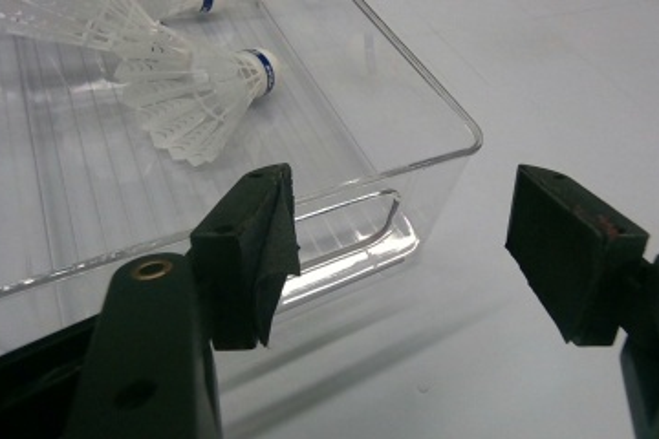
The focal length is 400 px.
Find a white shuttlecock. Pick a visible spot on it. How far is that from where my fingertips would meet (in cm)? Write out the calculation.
Where the fingertips would meet: pixel (400, 202), depth ≈ 10.8 cm
White shuttlecock: pixel (189, 101), depth ≈ 21.3 cm
Forward = object depth − fingertip depth = 21.3 − 10.8 = 10.5 cm
Right of the fingertips ≈ -10.9 cm
Down from the fingertips ≈ -5.9 cm
Distance = √(forward² + right² + down²) = √(10.5² + (-10.9)² + (-5.9)²) = 16.2 cm
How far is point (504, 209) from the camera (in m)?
0.229
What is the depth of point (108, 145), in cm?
20.2
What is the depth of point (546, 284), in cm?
9.4
